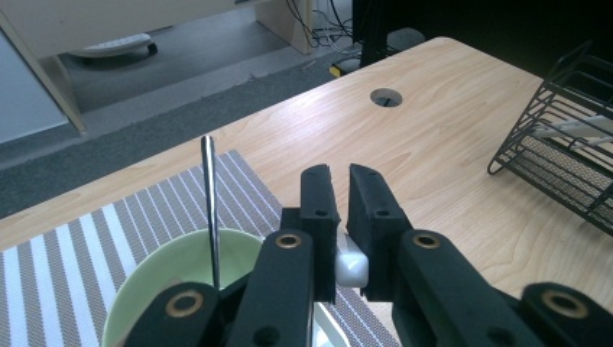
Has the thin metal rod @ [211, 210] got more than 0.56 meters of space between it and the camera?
No.

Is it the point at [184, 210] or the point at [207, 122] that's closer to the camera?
It looks like the point at [184, 210] is nearer.

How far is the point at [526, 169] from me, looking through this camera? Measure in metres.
Depth: 0.372 meters.

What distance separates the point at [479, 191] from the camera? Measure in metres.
Looks like 0.360 meters.

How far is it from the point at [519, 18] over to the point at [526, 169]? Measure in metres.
approx 1.097 meters

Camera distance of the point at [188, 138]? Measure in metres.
Around 1.298 meters.

